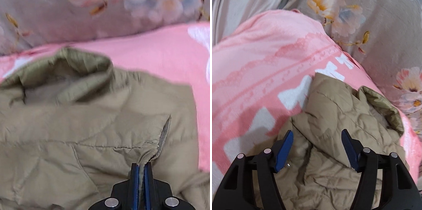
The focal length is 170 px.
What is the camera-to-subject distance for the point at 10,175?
0.175 m

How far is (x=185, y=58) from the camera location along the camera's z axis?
32.0 cm

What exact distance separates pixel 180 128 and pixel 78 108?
12.5 cm

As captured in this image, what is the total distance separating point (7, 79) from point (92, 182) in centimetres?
29.8

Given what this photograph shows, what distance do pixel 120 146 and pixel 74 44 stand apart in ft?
1.487

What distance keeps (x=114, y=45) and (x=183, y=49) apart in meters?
0.174

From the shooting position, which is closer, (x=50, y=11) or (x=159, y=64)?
(x=159, y=64)

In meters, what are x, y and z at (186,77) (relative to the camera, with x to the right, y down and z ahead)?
(0.142, -0.051, 0.276)

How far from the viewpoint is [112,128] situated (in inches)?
6.86

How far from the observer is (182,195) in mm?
131

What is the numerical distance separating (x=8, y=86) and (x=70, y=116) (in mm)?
225

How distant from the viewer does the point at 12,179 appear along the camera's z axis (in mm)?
170

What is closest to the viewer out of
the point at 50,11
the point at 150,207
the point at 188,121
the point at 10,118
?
the point at 150,207

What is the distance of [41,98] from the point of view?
1.092 ft

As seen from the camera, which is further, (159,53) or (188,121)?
(159,53)

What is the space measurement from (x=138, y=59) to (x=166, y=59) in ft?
0.189

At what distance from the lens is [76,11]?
0.420 m

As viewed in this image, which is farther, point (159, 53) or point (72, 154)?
point (159, 53)

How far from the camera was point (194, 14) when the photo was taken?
414 mm

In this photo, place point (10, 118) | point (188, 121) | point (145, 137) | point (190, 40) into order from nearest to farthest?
point (145, 137) < point (188, 121) < point (10, 118) < point (190, 40)

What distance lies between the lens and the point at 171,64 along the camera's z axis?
0.307m

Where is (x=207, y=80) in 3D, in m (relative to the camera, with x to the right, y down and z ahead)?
(0.179, -0.049, 0.263)

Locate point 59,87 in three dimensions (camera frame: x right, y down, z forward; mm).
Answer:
(-92, -35, 336)
